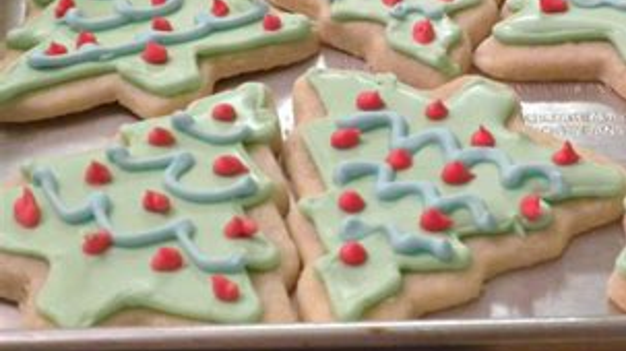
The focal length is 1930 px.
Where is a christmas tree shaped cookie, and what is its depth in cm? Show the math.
Location: (426, 195)
Endpoints: (302, 199), (624, 182)
Span in pixels = √((624 - 302)² + (199 - 182)²) = 322 px
Physical span ≈ 8.0 cm
Depth = focal length · physical span / span in pixels = 1930 · 8.0 / 322 = 48.0 cm
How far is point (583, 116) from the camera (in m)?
0.52
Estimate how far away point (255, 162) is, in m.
0.49
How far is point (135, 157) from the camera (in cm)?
48.2
